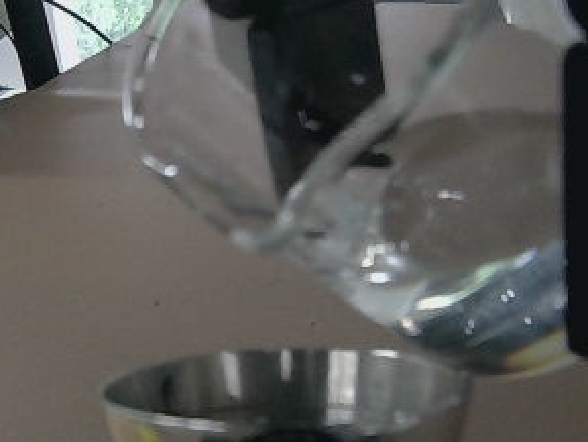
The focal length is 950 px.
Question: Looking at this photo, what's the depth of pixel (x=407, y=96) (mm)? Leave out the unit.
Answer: 113

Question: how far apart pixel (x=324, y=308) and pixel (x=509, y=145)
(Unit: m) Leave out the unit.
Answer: 0.397

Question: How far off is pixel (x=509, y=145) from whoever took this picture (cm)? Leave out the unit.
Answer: 11.1

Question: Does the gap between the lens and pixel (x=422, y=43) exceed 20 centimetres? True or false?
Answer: False.

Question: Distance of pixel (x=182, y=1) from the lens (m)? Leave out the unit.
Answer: 0.136

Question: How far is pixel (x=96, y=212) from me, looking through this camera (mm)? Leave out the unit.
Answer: 667

